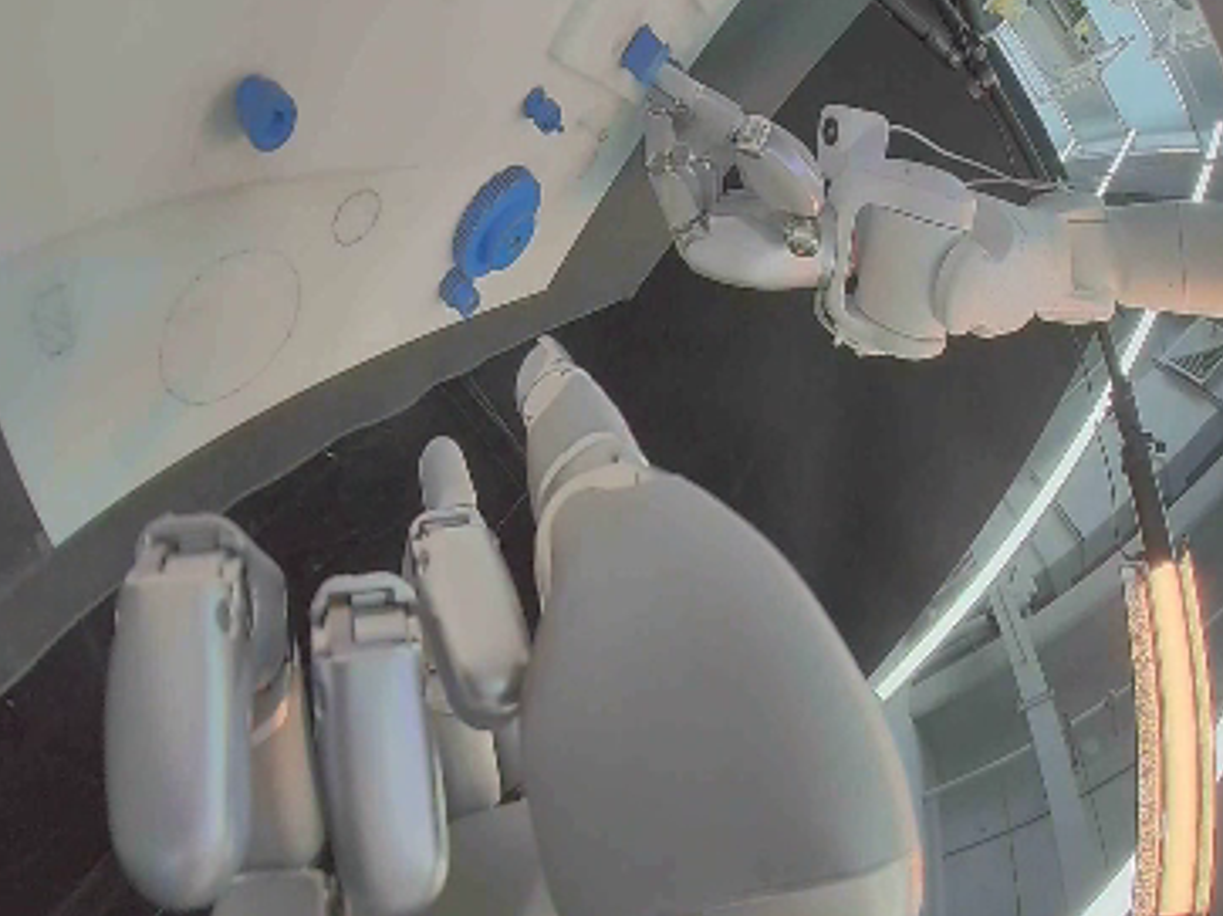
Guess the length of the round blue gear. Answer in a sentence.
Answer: In real life, the round blue gear is about 5.8 cm long.
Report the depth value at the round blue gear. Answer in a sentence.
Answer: Measured from the camera, the round blue gear is 23.1 cm away.
